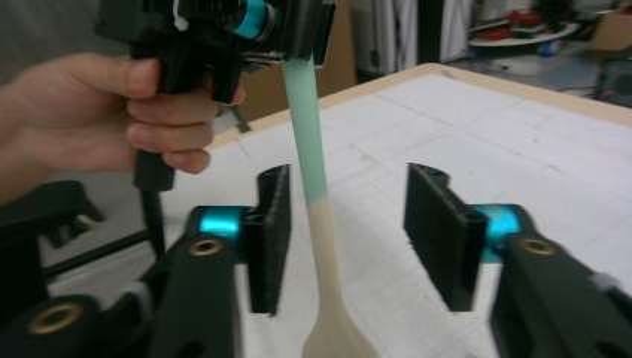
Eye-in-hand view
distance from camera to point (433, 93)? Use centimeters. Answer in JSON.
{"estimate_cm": 53.2}
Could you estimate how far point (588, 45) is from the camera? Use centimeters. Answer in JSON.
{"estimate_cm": 247.2}
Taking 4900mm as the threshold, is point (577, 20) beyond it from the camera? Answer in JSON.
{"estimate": false}
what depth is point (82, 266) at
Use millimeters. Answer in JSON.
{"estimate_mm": 1497}
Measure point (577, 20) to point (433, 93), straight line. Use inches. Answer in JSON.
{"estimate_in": 117.1}
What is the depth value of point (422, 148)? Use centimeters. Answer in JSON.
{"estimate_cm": 39.4}
